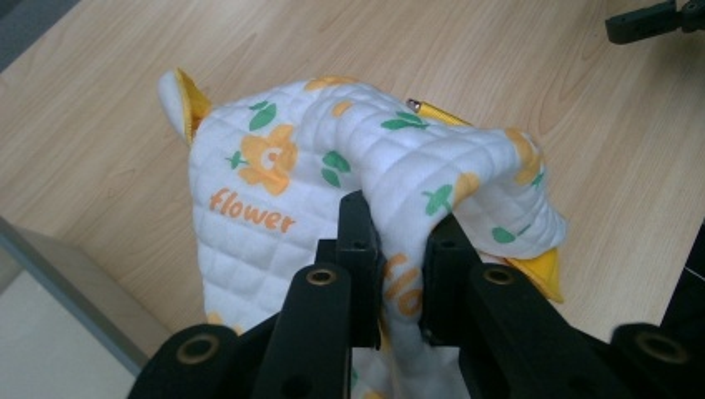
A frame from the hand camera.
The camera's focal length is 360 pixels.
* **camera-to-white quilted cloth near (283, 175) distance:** 5.1 inches.
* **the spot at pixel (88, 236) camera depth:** 11.7 inches.
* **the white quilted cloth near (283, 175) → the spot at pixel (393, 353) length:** 2.8 inches.
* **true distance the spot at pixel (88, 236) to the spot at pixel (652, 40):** 20.4 inches.
